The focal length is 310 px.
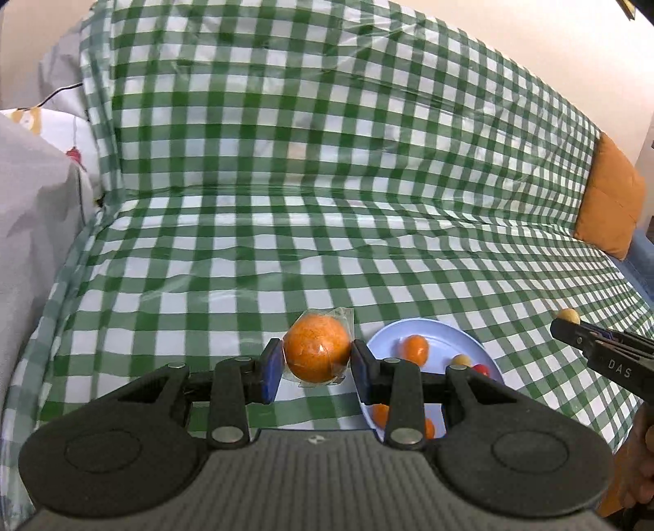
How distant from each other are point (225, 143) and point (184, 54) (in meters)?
0.185

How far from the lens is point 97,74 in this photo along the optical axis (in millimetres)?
313

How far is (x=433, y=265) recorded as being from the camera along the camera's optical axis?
50.1 cm

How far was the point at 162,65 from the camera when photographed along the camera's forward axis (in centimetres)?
36.9

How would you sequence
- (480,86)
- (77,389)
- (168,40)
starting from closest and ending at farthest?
1. (77,389)
2. (168,40)
3. (480,86)

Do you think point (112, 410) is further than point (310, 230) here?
No

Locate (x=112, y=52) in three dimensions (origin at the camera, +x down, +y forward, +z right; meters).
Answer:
(-0.375, 0.319, -0.352)

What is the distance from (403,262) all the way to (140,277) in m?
0.400

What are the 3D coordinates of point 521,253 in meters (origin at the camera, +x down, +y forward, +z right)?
(-0.046, 0.620, 0.492)

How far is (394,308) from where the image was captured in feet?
1.351

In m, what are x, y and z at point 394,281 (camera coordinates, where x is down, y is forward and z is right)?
(0.014, 0.452, 0.115)

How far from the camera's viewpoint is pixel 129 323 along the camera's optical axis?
0.987ft

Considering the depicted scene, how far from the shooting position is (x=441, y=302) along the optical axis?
441 mm

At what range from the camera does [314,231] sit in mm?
506

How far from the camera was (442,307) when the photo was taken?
1.425 ft

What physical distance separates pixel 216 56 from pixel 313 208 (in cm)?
33.3

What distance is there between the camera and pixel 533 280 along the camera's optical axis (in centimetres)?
54.9

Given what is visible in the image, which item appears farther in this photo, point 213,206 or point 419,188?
point 419,188

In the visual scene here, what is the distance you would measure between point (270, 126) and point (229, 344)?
376 mm

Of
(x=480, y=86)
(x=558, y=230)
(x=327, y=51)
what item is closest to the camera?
(x=327, y=51)

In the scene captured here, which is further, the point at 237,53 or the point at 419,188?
the point at 419,188

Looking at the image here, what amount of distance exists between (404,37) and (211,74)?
37.4 centimetres

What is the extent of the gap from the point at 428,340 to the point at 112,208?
533 mm
